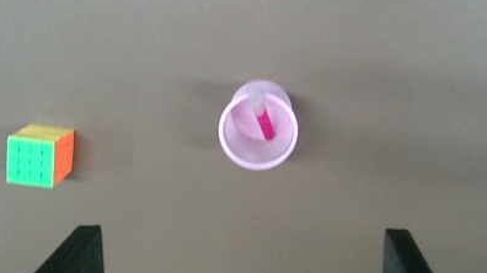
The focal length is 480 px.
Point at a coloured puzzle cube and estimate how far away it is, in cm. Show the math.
Position in the image: (39, 161)
Edge pixels: (38, 185), (41, 124)
Size in pixels = sqrt((41 - 38)**2 + (185 - 124)**2) = 61 px
Physical size ~ 8.2 cm
Distance = focal length * physical size / size in pixels = 480 * 8.2 / 61 = 64.5 cm
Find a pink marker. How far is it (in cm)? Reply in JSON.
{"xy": [252, 94], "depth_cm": 54.4}
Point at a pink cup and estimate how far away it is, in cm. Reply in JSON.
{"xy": [241, 139], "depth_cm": 60.8}
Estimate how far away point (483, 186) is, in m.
0.653
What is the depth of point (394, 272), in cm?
14.0
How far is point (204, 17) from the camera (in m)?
0.620
